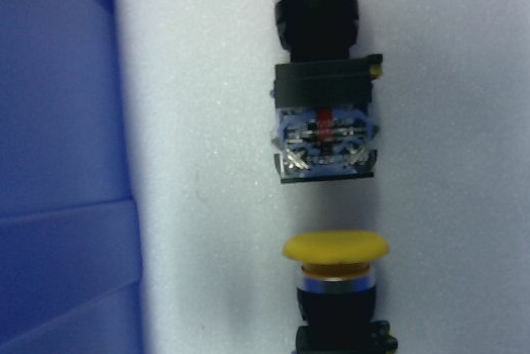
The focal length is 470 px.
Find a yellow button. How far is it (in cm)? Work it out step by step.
Position in the image: (327, 248)
Edge pixels: (283, 248), (388, 248)
Span in pixels = 388 - 283 = 105 px
Real span ≈ 4.0 cm
Distance = focal length × real span / span in pixels = 470 × 4.0 / 105 = 17.9 cm
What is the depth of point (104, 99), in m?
0.171
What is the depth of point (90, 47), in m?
0.164
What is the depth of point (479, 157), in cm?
18.6
